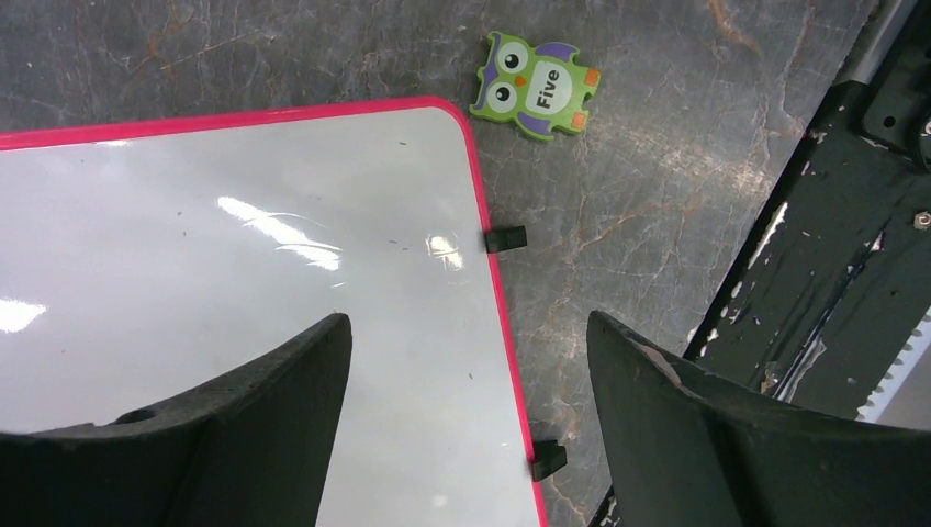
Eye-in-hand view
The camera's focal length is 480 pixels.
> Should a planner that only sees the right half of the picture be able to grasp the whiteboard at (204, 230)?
no
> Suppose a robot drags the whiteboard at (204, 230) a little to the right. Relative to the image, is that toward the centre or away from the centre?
toward the centre
